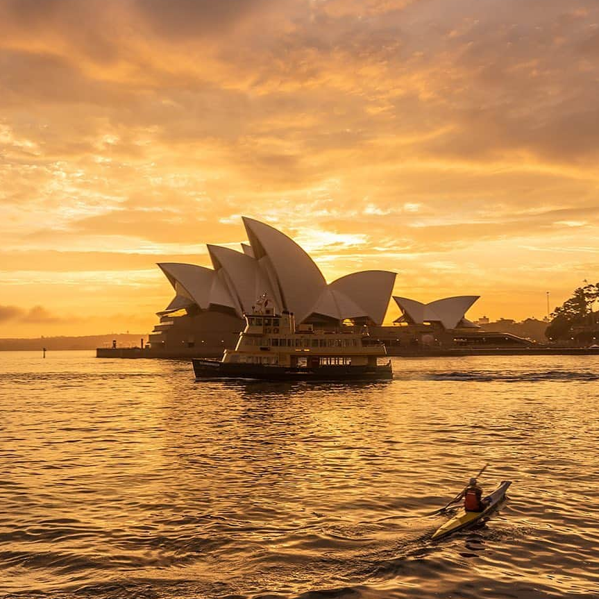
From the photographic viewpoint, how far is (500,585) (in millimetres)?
11720

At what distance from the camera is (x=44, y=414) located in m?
44.9

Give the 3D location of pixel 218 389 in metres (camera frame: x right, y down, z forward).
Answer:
(-8.32, 9.25, 62.94)

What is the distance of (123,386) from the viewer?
7142cm

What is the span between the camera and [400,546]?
13.9 meters

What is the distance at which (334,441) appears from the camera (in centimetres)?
2996

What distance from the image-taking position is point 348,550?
13630 mm

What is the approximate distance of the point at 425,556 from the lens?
13476mm

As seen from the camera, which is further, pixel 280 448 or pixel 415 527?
pixel 280 448

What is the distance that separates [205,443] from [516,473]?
14.5m

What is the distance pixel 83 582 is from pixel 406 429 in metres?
24.5

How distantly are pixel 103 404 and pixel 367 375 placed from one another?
30284mm

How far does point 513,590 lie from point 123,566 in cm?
780

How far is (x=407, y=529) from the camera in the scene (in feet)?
49.7

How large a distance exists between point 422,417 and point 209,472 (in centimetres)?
2085

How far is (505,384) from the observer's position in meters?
67.3

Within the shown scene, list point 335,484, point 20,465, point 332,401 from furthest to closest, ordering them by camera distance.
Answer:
point 332,401, point 20,465, point 335,484

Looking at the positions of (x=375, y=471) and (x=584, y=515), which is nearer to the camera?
(x=584, y=515)

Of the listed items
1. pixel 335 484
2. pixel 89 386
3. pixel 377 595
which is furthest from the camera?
pixel 89 386

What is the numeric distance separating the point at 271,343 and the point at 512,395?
25.0 meters

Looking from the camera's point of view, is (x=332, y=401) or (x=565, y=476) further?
(x=332, y=401)

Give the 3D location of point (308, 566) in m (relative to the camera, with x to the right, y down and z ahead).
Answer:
(0.19, 5.54, 12.65)

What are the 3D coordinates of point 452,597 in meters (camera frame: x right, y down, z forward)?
(2.79, 5.46, 11.12)
